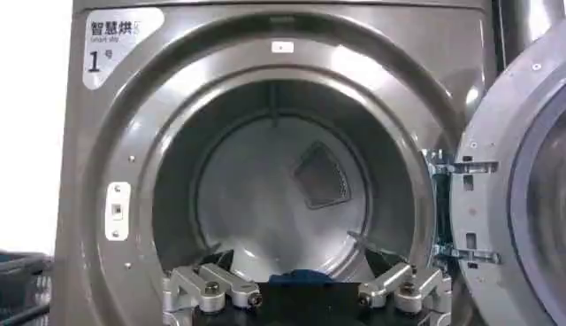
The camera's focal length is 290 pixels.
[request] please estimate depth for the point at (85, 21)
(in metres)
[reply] approx. 0.189 m
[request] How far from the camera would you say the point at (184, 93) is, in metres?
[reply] approx. 0.188 m
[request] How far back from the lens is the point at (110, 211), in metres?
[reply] approx. 0.178 m
